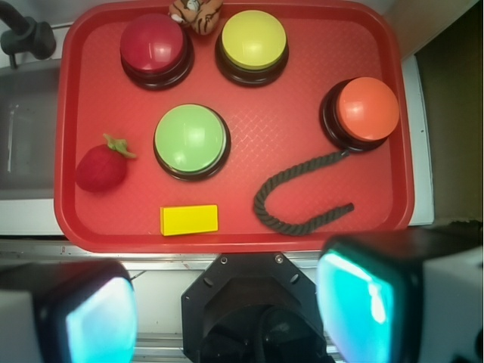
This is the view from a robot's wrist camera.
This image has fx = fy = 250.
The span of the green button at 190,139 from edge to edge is 8.0 centimetres.
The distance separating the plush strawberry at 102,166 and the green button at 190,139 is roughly 9.4 centimetres.
